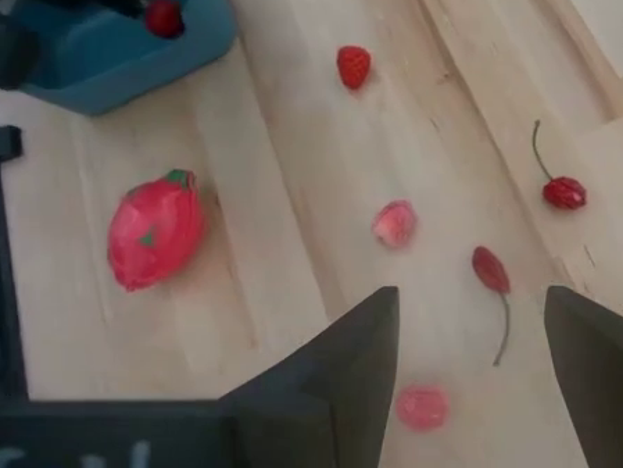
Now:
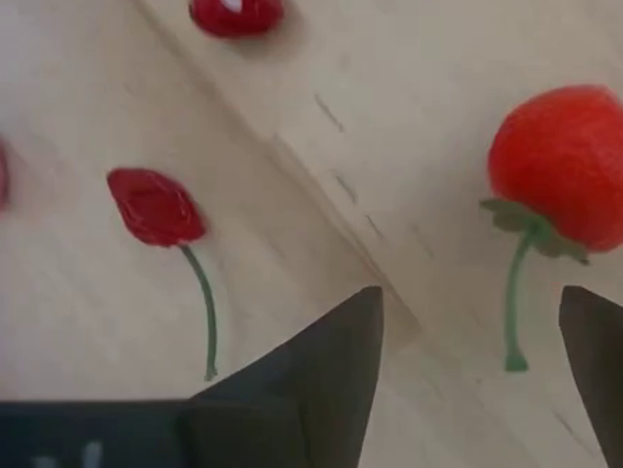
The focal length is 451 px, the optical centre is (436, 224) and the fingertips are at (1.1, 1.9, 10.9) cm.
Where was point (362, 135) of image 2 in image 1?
[604, 272]
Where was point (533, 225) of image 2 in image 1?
out of view
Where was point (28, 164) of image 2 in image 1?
[424, 227]
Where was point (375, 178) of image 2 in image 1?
[605, 292]
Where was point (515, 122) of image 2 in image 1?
out of view
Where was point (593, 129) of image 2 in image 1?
out of view
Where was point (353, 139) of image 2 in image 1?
[598, 272]
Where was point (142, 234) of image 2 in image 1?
[485, 281]
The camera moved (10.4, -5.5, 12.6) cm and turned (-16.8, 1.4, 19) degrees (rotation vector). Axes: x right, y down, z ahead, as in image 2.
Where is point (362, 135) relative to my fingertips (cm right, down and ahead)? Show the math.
Match in image 1: (604, 272)
Lens distortion: small
Corrected for the turn = (604, 272) rotated by (16.8, -1.4, -19) degrees = (581, 84)
Shift in x = 581 - 362 = 219 px
Pixels from centre = 581 - 436 = 145 px
Depth = (focal length * move right - pixels from centre * move ahead) / shift = (451 * 10.4 - 145 * 12.6) / 219 = (4690.4 - 1827) / 219 = 2863.4 / 219 = 13.1 cm
Right of the camera = (x - centre x) * depth / focal length = (362 - 436) * 13.1 / 451 = -2.1 cm
Down from the camera = (y - centre y) * depth / focal length = (135 - 224) * 13.1 / 451 = -2.6 cm
From the fingertips = (right, down, depth) - fingertips = (-2.1, -2.6, 13.1) - (1.1, 1.9, 10.9) = (-3.2, -4.5, 2.2) cm
Would the fingertips close on that exact spot? no
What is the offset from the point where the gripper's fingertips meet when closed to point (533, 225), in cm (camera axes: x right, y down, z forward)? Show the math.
Match in image 1: out of view, so can't triangulate
Depth ≈ 9.8 cm
Right of the camera = (x - centre x) * depth / focal length = (533 - 436) * 9.8 / 451 = 2.1 cm
Down from the camera = (y - centre y) * depth / focal length = (225 - 224) * 9.8 / 451 = 0.0 cm
From the fingertips = (right, down, depth) - fingertips = (2.1, 0.0, 9.8) - (1.1, 1.9, 10.9) = (1.0, -1.9, -1.1) cm
Would the fingertips close on that exact spot? no
